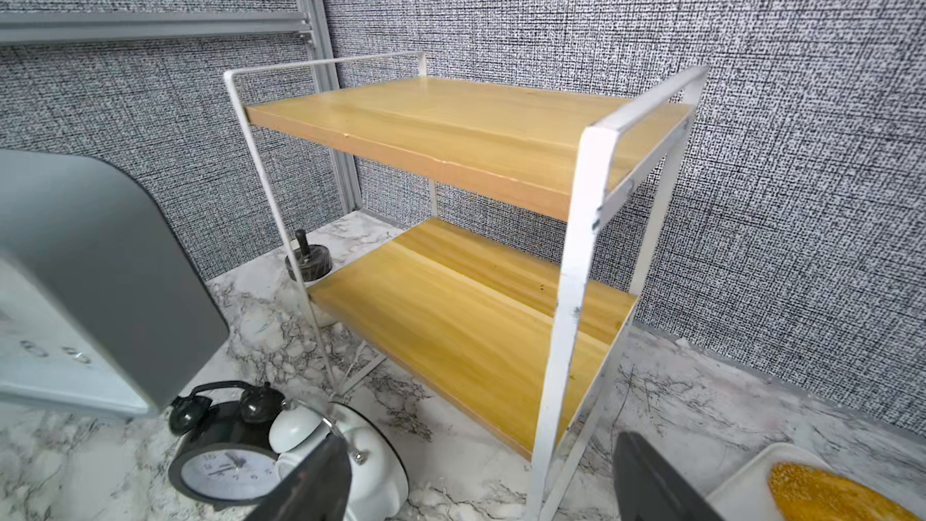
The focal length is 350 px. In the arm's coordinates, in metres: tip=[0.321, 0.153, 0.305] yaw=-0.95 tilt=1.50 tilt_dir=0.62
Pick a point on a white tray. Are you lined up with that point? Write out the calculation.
White tray: at (749, 479)
Where the gripper would land if it went straight down: below the picture
Offset right in the picture: about 0.281 m
Offset up in the picture: about 0.149 m
Picture right, in the arm's axes = (cos(yaw), sin(yaw)) = (cos(-0.95), sin(-0.95)) = (0.582, -0.813)
Picture up, in the arm's axes = (-sin(yaw), cos(yaw)) = (0.813, 0.582)
Move = offset right * picture right + offset up * picture up = 0.281 * (0.582, -0.813) + 0.149 * (0.813, 0.582) = (0.285, -0.142) m
Goal = tip + move = (0.321, 0.153) + (0.285, -0.142) = (0.606, 0.011) m
Distance to move = sqrt(0.285^2 + (-0.142)^2) = 0.318 m
Lined up (within 0.02 m)? 0.318 >= 0.02, so no
